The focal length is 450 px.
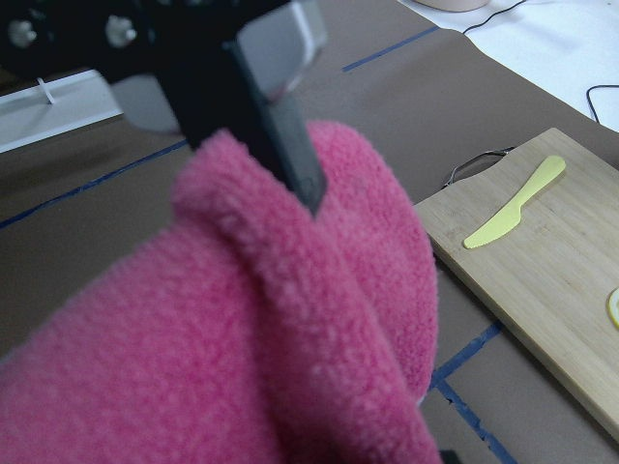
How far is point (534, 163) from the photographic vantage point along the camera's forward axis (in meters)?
0.517

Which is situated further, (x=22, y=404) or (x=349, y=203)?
(x=349, y=203)

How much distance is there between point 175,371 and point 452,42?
0.728 m

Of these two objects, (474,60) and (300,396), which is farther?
(474,60)

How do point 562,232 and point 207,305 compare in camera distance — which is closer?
point 207,305

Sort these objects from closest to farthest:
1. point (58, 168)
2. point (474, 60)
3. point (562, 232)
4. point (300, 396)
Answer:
point (300, 396)
point (562, 232)
point (58, 168)
point (474, 60)

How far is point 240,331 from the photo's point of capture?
0.303ft

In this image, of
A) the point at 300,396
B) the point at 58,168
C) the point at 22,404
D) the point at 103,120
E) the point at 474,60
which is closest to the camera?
the point at 22,404

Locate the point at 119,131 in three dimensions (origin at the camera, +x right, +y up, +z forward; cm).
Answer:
(-24.9, 12.9, 58.3)

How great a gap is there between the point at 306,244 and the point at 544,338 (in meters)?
0.376

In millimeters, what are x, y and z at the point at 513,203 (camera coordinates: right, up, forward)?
(218, 29, 481)

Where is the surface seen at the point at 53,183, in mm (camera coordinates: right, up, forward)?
(-306, 56, 532)

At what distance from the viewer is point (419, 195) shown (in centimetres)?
51.1

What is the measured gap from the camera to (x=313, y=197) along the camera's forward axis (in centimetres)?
10.1

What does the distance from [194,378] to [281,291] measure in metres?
0.024

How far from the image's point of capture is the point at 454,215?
476mm

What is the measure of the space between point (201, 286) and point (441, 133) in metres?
0.537

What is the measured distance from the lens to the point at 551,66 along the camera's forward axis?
82.2cm

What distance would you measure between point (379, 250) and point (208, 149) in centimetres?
4.9

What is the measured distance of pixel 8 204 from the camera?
1.687 feet

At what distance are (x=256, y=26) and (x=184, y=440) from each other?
0.259 ft

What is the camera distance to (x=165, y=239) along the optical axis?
91 mm

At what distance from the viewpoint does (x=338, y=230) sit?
0.348 feet
